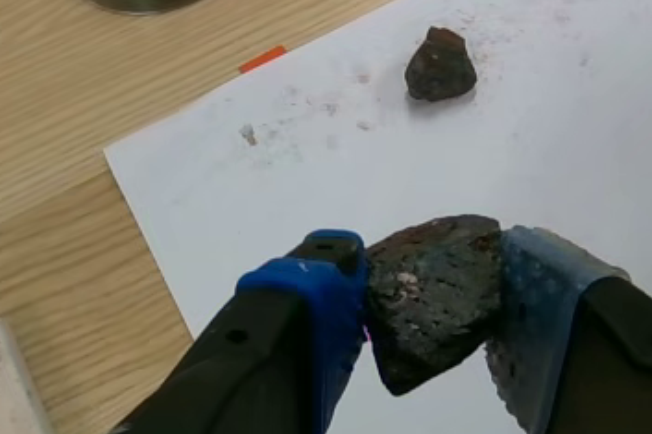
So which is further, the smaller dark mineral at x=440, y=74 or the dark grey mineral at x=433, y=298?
I think the smaller dark mineral.
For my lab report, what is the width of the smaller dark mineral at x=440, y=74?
Around 0.9 inches across.
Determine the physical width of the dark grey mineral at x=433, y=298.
Something like 1.0 inches.
